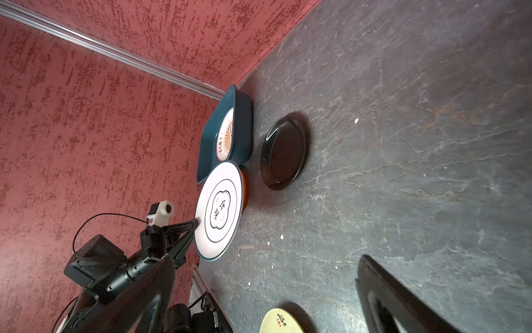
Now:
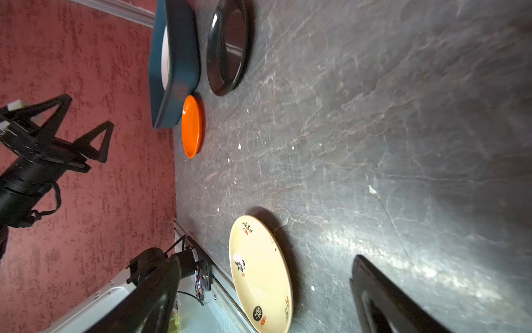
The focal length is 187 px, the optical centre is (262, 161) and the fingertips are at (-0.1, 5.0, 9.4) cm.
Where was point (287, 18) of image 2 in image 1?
[340, 161]
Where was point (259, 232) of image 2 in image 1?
[293, 329]
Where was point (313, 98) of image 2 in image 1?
[358, 236]
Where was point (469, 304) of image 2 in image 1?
out of view
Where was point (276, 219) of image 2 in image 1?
[312, 325]
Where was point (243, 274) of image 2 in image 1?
out of view
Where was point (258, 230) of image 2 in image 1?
[293, 327]
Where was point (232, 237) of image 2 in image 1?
[263, 323]
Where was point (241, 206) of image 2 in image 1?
[276, 293]
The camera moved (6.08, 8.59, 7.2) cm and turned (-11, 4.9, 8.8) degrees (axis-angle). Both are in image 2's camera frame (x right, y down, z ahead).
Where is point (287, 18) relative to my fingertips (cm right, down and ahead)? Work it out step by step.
Same point in image 1: (340, 161)
Lens distortion: small, but non-square pixels can throw off triangulation
Depth ≈ 22.1 cm
Right of the camera ≈ 3.0 cm
Down from the camera ≈ -15.9 cm
From the fingertips = (right, down, depth) − fingertips = (3.0, -15.9, 22.1) − (-0.1, 5.0, 9.4) = (3.1, -20.9, 12.7) cm
Is that point where the fingertips would close? no
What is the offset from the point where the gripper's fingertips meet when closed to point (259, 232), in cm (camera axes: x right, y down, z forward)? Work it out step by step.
Same point in image 1: (293, 329)
Lens distortion: small, but non-square pixels can throw off triangulation
Depth ≈ 27.1 cm
Right of the camera ≈ -0.4 cm
Down from the camera ≈ 9.6 cm
From the fingertips = (right, down, depth) − fingertips = (-0.4, 9.6, 27.1) − (-0.1, 5.0, 9.4) = (-0.3, 4.6, 17.7) cm
Is that point where the fingertips would close? no
